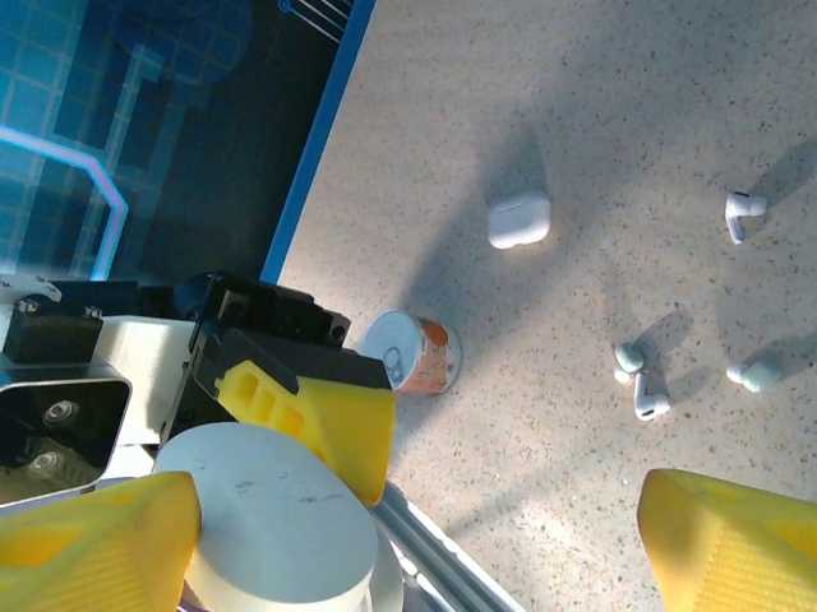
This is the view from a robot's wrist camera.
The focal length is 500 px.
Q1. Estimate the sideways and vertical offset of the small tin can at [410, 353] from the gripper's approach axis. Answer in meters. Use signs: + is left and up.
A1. (0.003, -0.150)

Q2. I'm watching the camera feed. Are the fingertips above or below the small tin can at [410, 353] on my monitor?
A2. below

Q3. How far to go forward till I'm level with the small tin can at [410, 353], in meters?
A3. 0.299

